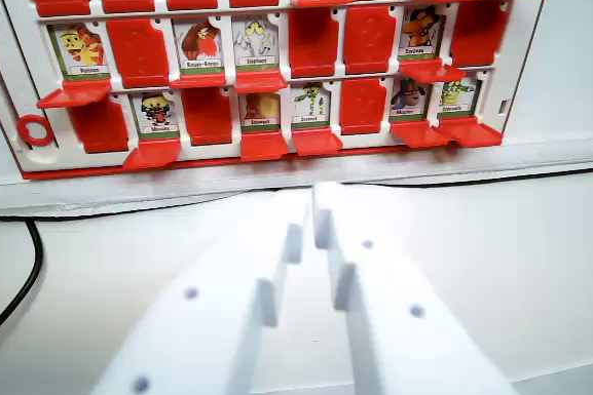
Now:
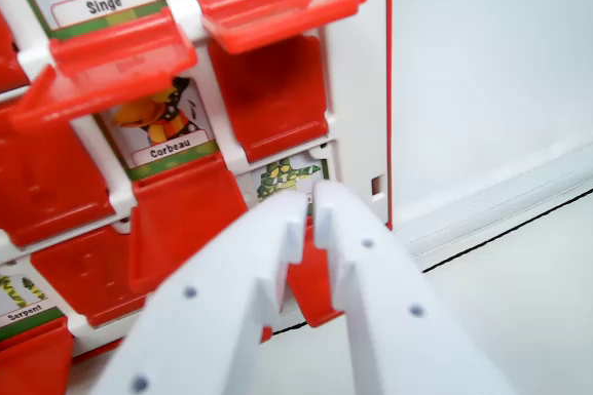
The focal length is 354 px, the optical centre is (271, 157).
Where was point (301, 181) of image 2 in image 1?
[462, 94]
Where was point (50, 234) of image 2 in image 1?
[359, 71]
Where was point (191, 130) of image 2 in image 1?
[427, 45]
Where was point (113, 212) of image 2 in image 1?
[387, 70]
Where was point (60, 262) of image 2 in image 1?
[351, 88]
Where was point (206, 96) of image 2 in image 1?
[446, 27]
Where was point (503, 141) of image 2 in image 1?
[576, 114]
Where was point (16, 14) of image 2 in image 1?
out of view
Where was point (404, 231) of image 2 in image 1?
[506, 148]
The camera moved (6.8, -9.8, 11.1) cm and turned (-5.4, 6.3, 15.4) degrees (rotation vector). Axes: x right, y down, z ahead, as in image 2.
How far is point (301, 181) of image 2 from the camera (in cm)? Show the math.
In image 1: (462, 94)
Lens distortion: small
Corrected for the turn = (462, 94) rotated by (5.4, -6.3, -15.4) degrees = (392, 20)
Disparity in y = 20 - 181 = -161 px
Pixels from centre = 20 - 157 = -137 px
Depth = (focal length * move down - pixels from centre * move ahead) / disparity = (354 * (-9.8) - (-137) * 11.1) / (-161) = (-3469.2 - (-1520.7)) / (-161) = -1948.5 / (-161) = 12.1 cm
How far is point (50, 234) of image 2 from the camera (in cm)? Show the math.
In image 1: (359, 71)
Lens distortion: small
Corrected for the turn = (359, 71) rotated by (5.4, -6.3, -15.4) degrees = (290, 21)
Disparity in x = 290 - 50 = 240 px
Pixels from centre = 290 - 271 = 19 px
Depth = (focal length * move right - pixels from centre * move ahead) / disparity = (354 * 6.8 - 19 * 11.1) / 240 = (2407.2 - 210.9) / 240 = 2196.3 / 240 = 9.2 cm
